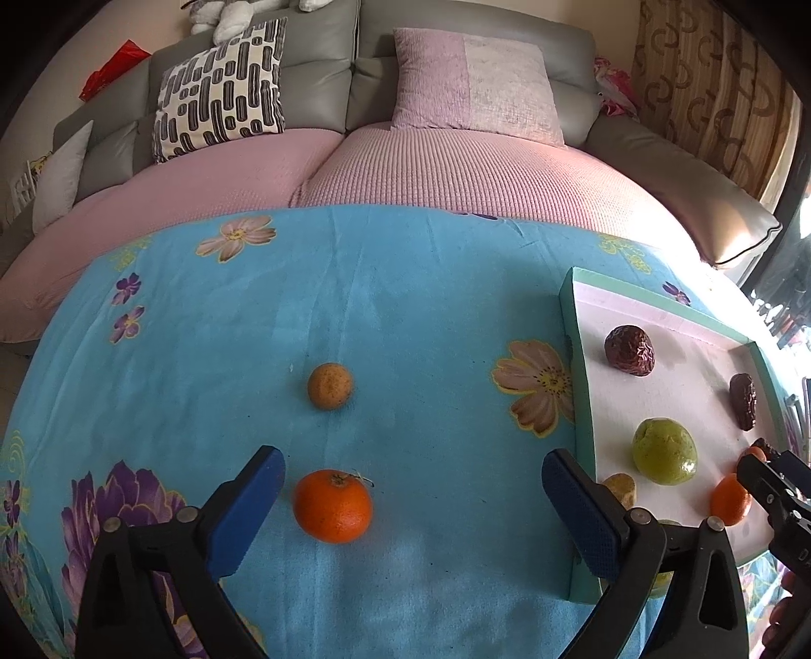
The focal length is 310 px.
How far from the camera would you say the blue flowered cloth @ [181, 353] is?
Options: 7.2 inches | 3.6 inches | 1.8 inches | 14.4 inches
7.2 inches
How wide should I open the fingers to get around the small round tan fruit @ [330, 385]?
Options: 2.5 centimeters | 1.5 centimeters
2.5 centimeters
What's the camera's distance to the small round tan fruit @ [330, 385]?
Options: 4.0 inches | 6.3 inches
6.3 inches
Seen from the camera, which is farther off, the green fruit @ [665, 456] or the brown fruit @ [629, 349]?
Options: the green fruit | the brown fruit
the brown fruit
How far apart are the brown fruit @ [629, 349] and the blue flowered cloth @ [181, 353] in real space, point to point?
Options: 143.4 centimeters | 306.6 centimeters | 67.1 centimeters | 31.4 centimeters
31.4 centimeters
